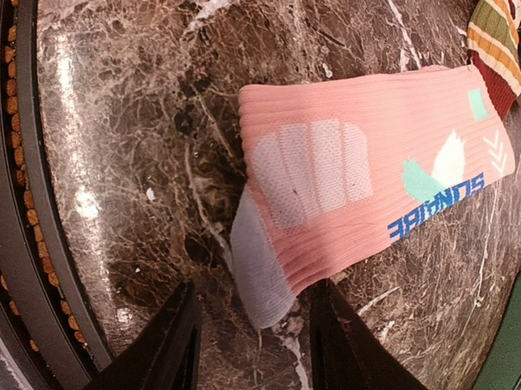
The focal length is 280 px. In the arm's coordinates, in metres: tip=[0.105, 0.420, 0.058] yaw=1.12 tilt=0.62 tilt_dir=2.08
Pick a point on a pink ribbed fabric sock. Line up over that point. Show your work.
Pink ribbed fabric sock: pixel (355, 160)
Spot straight below the gripper: (217, 251)
Offset right in the image ≈ 0.058 m
Offset up in the image ≈ 0.041 m
Image right, in the arm's axes = (cos(yaw), sin(yaw)) = (cos(1.12), sin(1.12)) = (0.436, 0.900)
Image up, in the arm's axes = (-sin(yaw), cos(yaw)) = (-0.900, 0.436)
Move = offset right × image right + offset up × image up = 0.058 × (0.436, 0.900) + 0.041 × (-0.900, 0.436) = (-0.012, 0.070) m
Goal = tip + move = (0.105, 0.420) + (-0.012, 0.070) = (0.093, 0.490) m
Distance to move = √((-0.012)² + 0.070²) = 0.071 m
Already lined up (within 0.02 m)? 0.071 ≥ 0.02, so no
